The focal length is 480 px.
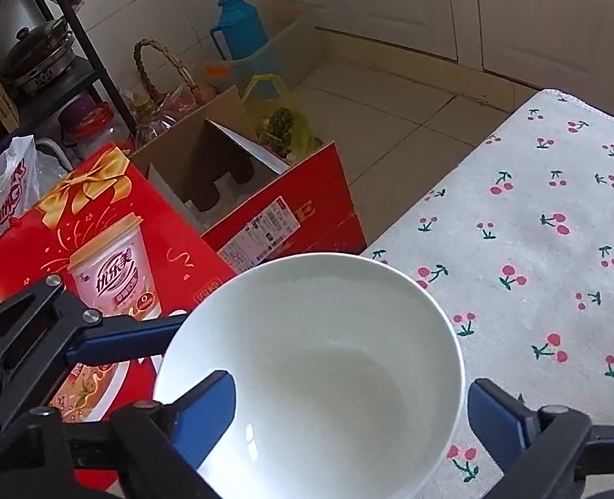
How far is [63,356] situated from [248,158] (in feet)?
2.566

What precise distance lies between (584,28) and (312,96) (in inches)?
32.80

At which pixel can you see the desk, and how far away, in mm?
[593,243], 212 mm

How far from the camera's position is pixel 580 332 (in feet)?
0.614

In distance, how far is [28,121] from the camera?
3.213ft

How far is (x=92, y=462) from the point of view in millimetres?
86

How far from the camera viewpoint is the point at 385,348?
177mm

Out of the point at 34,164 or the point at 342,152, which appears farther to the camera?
the point at 342,152

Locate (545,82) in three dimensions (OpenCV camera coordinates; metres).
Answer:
(0.546, -0.398, 0.967)

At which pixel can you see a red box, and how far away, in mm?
[67, 243], 380 mm

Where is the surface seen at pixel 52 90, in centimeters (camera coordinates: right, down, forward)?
(-65.0, -40.4, 103.9)

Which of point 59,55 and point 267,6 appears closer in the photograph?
point 59,55

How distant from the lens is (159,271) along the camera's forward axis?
1.062 feet

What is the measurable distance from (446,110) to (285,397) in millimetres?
1178

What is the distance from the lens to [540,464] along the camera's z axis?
0.067 m

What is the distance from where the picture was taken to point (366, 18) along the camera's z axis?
129.2cm

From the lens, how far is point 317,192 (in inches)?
26.48

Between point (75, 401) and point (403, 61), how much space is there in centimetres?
128.1

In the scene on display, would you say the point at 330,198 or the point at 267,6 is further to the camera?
the point at 267,6
